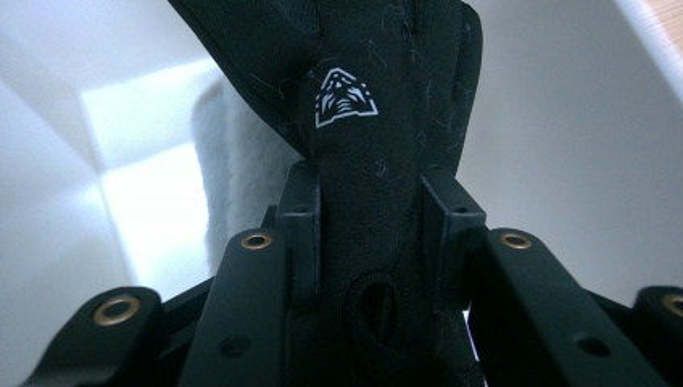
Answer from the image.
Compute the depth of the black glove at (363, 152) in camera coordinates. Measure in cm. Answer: around 9.7 cm
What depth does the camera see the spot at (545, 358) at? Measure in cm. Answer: around 5.2 cm
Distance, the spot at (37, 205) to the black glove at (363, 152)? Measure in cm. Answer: around 19.9 cm
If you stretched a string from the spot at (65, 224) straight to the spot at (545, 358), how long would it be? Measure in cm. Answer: around 23.0 cm
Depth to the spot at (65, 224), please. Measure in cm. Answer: around 19.1 cm
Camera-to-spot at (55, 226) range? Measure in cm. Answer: around 19.0 cm
